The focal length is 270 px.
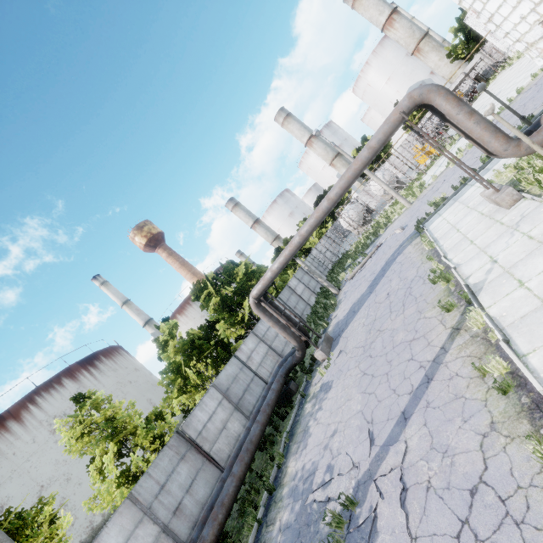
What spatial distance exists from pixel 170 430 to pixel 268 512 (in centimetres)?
816

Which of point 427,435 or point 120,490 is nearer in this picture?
point 427,435

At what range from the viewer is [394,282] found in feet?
45.6

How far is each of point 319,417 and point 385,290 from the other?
723 cm

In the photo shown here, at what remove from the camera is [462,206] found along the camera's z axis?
1338 centimetres

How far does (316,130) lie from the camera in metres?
22.2

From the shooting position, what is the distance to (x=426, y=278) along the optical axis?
11.2 m

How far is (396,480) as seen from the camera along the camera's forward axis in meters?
5.64

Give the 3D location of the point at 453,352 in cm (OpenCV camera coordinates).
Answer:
(463, 206, 691)

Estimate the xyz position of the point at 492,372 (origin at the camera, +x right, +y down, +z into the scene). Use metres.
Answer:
(4.53, 2.08, 5.57)

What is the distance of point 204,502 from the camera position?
37.8 feet

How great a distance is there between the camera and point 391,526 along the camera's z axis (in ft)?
16.5

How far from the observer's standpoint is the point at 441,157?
27312 millimetres

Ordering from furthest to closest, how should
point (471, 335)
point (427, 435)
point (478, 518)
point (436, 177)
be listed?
point (436, 177)
point (471, 335)
point (427, 435)
point (478, 518)

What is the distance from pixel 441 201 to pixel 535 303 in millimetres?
12206

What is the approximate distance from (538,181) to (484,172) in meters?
6.16

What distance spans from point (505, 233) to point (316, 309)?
16742mm

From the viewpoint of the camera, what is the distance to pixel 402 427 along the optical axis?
6586 mm

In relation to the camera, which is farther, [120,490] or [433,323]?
[120,490]

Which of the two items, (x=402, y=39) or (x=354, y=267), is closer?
(x=354, y=267)

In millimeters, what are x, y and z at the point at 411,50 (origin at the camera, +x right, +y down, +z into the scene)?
(38876, -61563, 75625)

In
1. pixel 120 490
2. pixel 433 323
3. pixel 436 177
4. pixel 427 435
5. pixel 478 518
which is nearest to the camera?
pixel 478 518

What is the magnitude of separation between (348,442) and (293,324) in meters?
8.02
